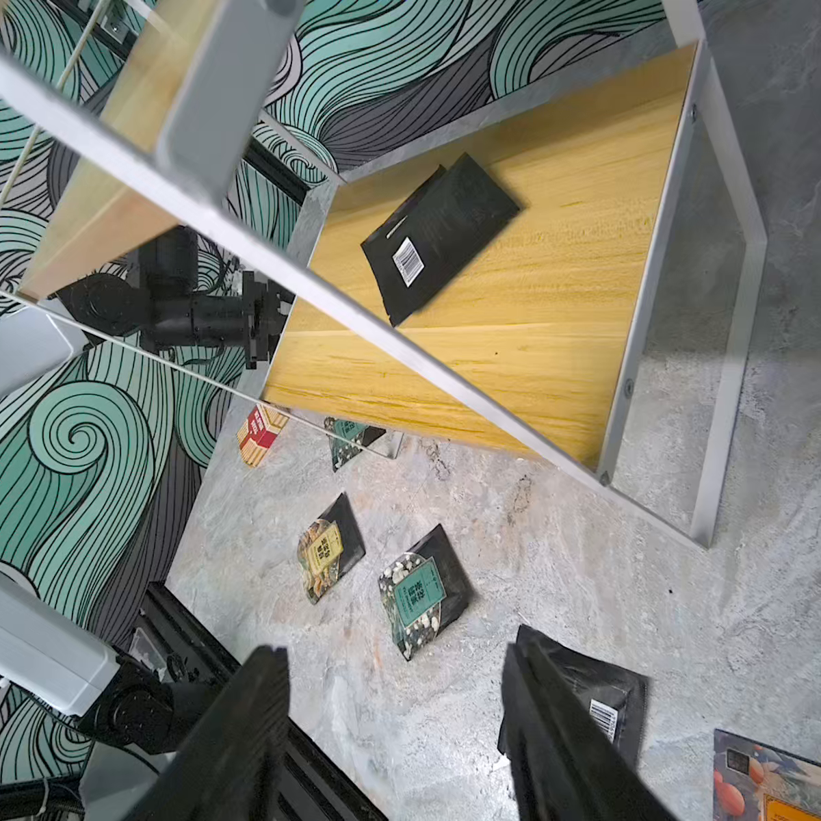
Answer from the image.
(1) what correction lines the end effector up with the barcode located at column 408, row 263? horizontal and vertical
Solution: Right 0.012 m, up 0.033 m
(2) Is the barcode located at column 408, row 263 still farther away than 0.094 m along the line the tool tip is pointing? Reply YES or NO.
Solution: YES
